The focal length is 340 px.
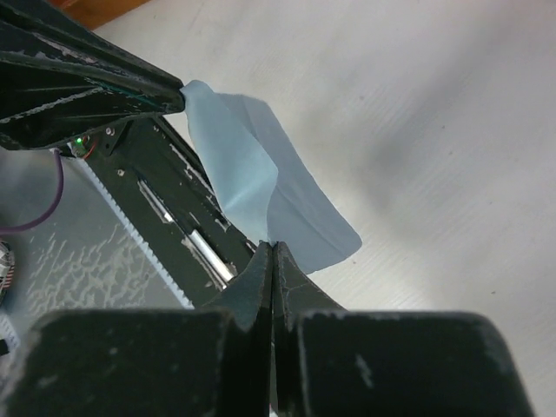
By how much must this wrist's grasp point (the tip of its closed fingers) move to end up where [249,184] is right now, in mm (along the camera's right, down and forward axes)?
(-13, -30, 23)

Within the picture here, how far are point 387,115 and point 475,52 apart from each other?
0.238ft

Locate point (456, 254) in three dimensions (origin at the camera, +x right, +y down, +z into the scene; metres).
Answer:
(0.136, 0.034, 0.256)

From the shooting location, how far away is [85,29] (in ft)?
0.45

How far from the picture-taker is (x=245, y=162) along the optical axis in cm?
17.2

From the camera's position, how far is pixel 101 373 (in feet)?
0.10

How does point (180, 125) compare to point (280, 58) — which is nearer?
point (280, 58)

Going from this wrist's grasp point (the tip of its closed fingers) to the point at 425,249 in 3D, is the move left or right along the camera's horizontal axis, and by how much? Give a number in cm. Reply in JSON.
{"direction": "right", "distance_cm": 11.8}

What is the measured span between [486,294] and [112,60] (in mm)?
277

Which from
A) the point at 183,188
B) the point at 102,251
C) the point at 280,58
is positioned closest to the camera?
the point at 280,58

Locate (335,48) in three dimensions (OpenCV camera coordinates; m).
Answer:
(0.050, -0.139, 0.291)

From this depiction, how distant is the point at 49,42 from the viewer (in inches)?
4.94

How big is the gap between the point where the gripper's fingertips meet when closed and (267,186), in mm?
34

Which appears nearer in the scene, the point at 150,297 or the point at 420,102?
the point at 420,102

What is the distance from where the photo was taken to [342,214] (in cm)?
29.7

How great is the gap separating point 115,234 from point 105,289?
0.08 m

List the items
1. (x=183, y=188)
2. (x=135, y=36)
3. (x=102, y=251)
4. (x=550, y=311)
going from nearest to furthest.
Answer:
1. (x=550, y=311)
2. (x=183, y=188)
3. (x=135, y=36)
4. (x=102, y=251)

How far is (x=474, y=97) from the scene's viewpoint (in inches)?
9.65

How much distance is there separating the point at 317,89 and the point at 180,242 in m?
0.22

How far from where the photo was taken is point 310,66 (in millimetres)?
303

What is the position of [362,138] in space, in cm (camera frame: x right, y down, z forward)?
(7.1, -6.0, 28.5)

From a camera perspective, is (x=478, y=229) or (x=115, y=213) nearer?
(x=478, y=229)

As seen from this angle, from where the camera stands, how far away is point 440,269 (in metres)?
0.26

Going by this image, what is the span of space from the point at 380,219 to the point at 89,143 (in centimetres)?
38.0

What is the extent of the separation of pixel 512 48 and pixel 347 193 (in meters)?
0.15

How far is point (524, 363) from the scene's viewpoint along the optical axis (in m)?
0.24

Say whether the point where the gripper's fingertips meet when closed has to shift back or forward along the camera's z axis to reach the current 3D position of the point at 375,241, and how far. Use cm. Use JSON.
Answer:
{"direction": "forward", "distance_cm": 13.6}
